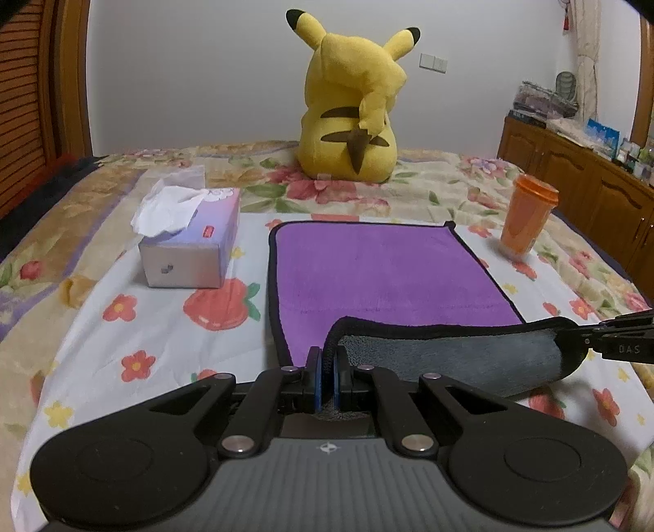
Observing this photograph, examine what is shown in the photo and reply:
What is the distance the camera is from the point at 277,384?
0.090m

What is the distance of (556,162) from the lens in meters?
1.207

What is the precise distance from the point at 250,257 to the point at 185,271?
9.2 centimetres

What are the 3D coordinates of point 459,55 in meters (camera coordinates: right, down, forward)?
(0.749, -1.324, 1.280)

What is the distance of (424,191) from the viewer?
671 millimetres

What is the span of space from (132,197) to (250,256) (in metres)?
0.361

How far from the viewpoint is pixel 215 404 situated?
0.248ft

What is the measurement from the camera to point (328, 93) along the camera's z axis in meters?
0.582

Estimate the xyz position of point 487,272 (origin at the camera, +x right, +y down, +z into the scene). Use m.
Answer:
(0.222, -0.016, 0.392)

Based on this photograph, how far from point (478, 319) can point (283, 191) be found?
0.439 m

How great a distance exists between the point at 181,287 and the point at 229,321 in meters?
0.079

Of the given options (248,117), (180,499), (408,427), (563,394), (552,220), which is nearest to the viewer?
(180,499)

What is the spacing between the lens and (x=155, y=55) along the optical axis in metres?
1.058

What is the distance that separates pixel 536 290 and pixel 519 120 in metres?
1.721

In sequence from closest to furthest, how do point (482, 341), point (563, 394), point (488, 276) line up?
point (482, 341) → point (563, 394) → point (488, 276)

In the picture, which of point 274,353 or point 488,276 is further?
point 488,276

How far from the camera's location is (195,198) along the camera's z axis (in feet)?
1.108

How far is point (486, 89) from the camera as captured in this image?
1415 millimetres

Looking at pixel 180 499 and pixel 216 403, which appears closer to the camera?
pixel 180 499

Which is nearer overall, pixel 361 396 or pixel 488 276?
pixel 361 396

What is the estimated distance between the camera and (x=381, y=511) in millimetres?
41

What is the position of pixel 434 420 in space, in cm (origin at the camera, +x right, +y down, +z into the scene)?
(3.0, 3.9, 7.7)

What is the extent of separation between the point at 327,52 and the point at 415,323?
559 mm
